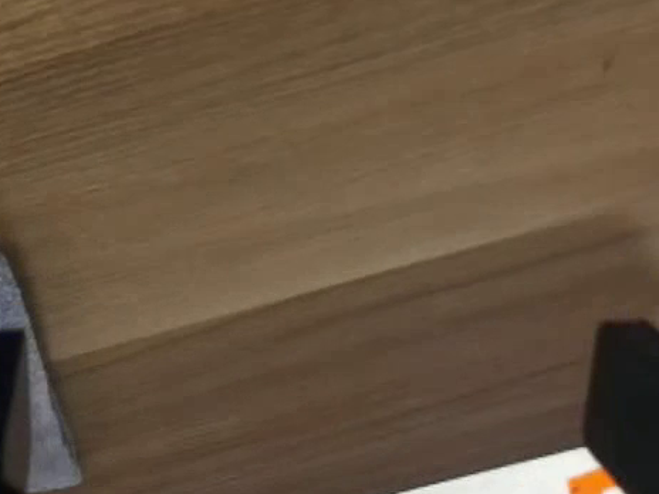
Operator: Can the camera see the table right now? Yes or no?
Robot: Yes
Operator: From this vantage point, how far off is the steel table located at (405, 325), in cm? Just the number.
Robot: No steel table in this image
Operator: How long would a straight line from pixel (135, 250) to pixel (321, 222) be, in cm? Just the number.
Robot: 10.2
Operator: Find the depth of pixel (24, 291). Measure in cm. Just the number.
Robot: 56.1
